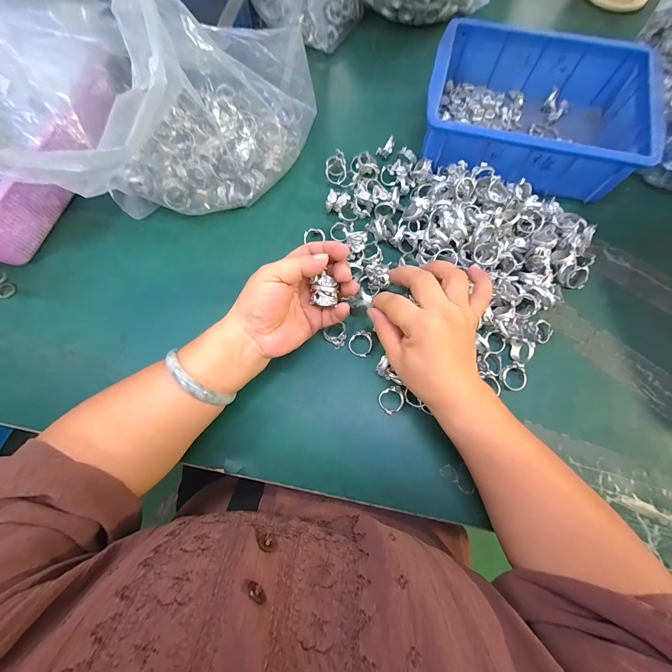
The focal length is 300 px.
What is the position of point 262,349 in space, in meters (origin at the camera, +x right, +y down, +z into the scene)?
(-0.063, 0.012, 0.260)

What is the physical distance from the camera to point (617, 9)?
18.68 inches

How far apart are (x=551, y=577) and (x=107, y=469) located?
1.105 feet

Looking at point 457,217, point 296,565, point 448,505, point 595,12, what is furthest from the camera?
point 595,12

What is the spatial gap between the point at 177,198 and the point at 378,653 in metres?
0.44

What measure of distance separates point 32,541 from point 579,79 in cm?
70.2

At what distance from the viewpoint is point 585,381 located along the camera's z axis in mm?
316

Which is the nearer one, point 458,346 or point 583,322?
point 458,346

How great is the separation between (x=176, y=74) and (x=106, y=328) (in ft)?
0.83

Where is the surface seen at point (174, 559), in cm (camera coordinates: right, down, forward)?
(-9.8, 13.5, 18.4)

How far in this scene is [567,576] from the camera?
0.702 ft

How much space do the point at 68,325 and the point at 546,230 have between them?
540 millimetres

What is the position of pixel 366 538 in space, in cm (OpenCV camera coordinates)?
(2.3, 15.2, 22.8)

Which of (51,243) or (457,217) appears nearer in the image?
(457,217)

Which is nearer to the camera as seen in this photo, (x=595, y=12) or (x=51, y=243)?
(x=51, y=243)

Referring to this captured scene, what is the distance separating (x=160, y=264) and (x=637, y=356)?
53.6 centimetres

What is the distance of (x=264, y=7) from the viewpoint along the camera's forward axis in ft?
1.41

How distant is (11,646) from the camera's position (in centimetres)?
14.0

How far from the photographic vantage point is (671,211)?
1.220ft

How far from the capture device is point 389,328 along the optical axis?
0.894 ft

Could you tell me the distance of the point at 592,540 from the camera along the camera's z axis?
0.702ft

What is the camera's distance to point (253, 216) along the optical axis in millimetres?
381

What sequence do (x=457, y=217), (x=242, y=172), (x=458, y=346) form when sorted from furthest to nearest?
(x=242, y=172)
(x=457, y=217)
(x=458, y=346)
